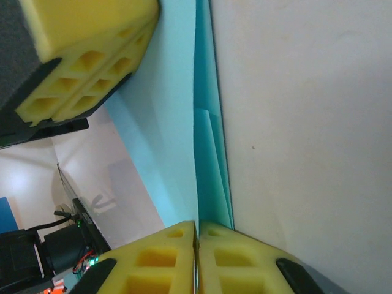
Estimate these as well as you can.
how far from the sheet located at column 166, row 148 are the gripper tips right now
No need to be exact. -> About 0.04 m from the sheet located at column 166, row 148.
